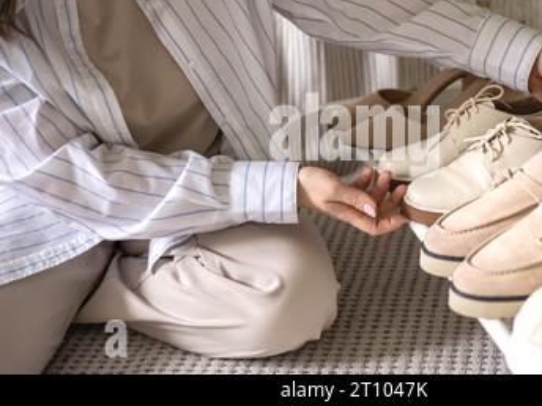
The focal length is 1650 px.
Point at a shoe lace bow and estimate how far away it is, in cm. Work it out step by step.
Pixel: (501, 137)
Opposite edges: (465, 150), (538, 129)
Size in the image = √((538 - 465)² + (150 - 129)²) = 76 px
Real size ≈ 7.6 cm
Depth = focal length · real size / size in the image = 1650 · 7.6 / 76 = 165.0 cm
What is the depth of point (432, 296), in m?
1.846
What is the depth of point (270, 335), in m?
1.725
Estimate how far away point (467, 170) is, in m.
1.657
